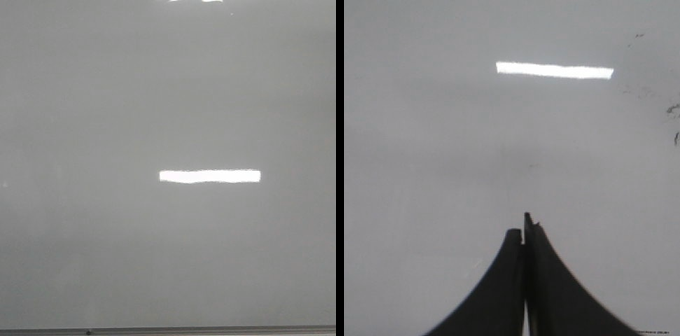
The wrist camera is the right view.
what depth is the whiteboard seen at <404, 154> at
roughly 15.3 inches

Find the distance between the point at <364, 275> and the camera.
roughly 16.9 inches

how far apart the whiteboard seen at <404, 154> and the point at <364, 275>
roughly 6.4 inches

What's the distance from my viewpoint to the point at <416, 153>?
roughly 15.2 inches

For this photo, is the point at <637, 36> or the point at <541, 283> closer to the camera?
the point at <541, 283>

Depth-wise, which is further back, the point at <645, 322> or the point at <393, 77>?
the point at <645, 322>

Compute the depth of the point at <471, 137> in camera coordinates.
roughly 15.0 inches

